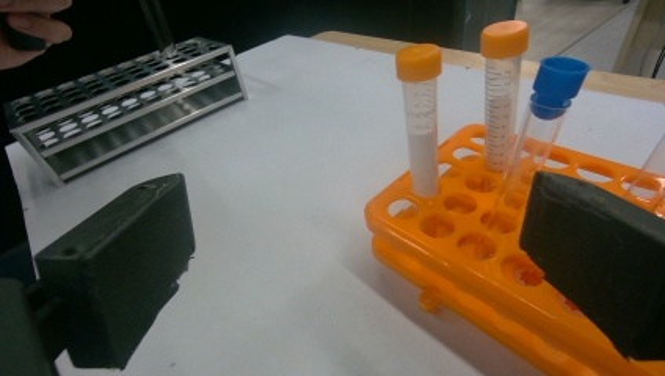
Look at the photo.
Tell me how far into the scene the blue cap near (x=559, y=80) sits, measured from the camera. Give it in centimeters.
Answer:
12 centimeters
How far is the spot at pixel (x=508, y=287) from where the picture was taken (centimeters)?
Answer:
15 centimeters
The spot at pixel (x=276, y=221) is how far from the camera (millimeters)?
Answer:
273 millimeters
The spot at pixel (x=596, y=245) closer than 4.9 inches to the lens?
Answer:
Yes
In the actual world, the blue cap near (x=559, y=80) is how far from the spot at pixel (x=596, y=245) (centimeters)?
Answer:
8 centimeters
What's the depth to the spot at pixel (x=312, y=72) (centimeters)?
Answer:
51 centimeters
